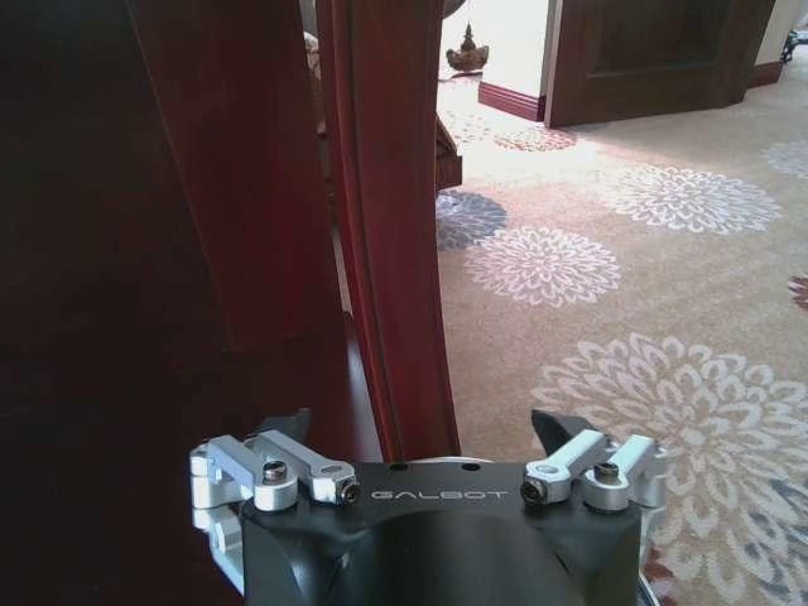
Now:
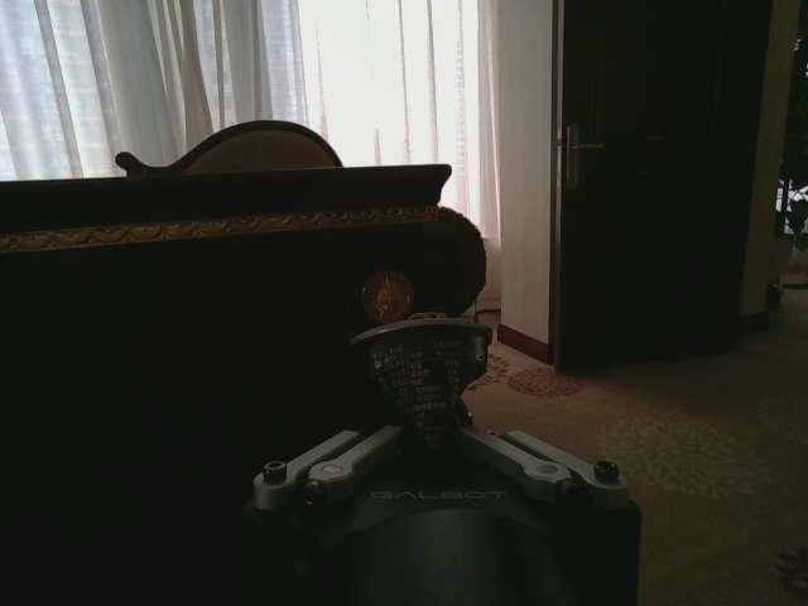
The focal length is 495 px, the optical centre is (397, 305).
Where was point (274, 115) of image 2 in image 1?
out of view
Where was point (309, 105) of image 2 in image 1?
out of view
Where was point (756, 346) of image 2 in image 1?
[765, 98]
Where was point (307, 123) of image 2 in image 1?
out of view
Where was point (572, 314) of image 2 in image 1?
[571, 55]
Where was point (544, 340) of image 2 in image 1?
[535, 94]
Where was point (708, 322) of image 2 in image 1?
[722, 67]
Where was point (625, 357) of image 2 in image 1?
[624, 111]
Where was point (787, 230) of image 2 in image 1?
out of view
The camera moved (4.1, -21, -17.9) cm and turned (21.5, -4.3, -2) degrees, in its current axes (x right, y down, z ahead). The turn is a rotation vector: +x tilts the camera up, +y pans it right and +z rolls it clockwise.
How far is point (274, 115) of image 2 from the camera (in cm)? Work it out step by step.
In image 1: out of view, so can't triangulate
Depth ≈ 244.0 cm
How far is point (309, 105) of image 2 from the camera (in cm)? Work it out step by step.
In image 1: out of view, so can't triangulate
Depth ≈ 248.3 cm
